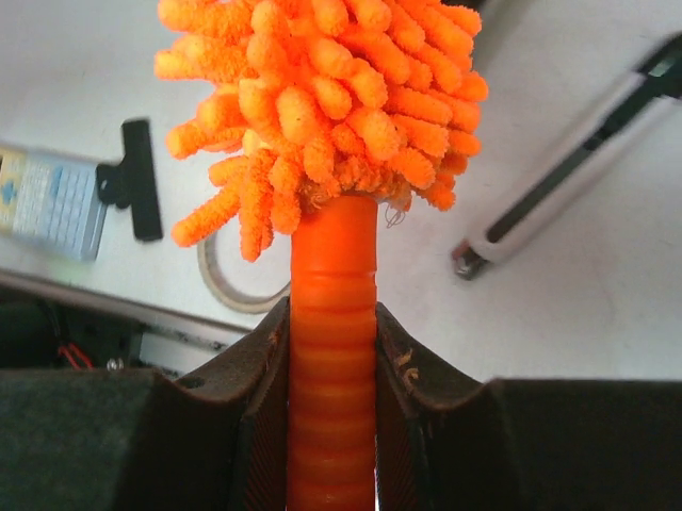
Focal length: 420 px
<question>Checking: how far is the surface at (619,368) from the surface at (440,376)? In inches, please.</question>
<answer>~7.6 inches</answer>
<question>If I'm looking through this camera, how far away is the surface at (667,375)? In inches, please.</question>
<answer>~8.4 inches</answer>
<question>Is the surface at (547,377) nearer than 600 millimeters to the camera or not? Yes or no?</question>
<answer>Yes</answer>
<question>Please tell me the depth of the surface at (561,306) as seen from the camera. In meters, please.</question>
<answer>~0.232 meters</answer>
